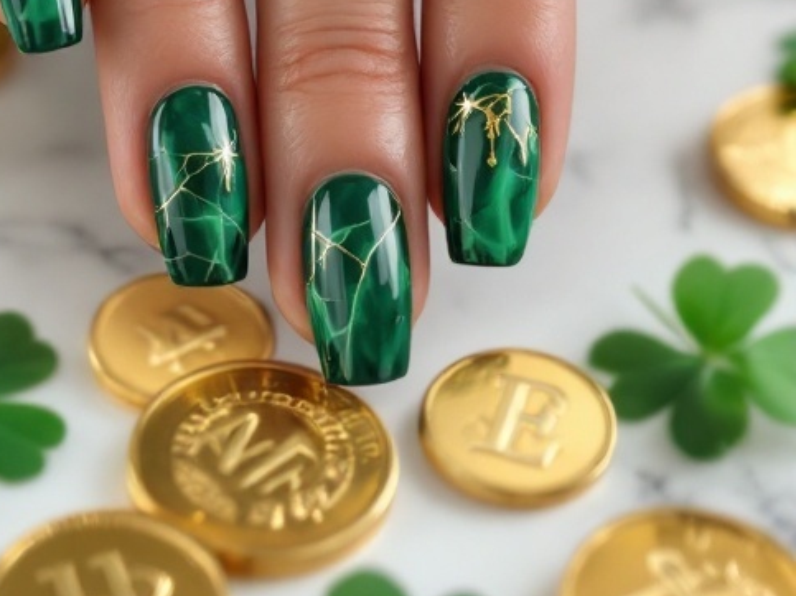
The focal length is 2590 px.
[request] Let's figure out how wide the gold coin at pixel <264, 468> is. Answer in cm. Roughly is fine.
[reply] About 3 cm.
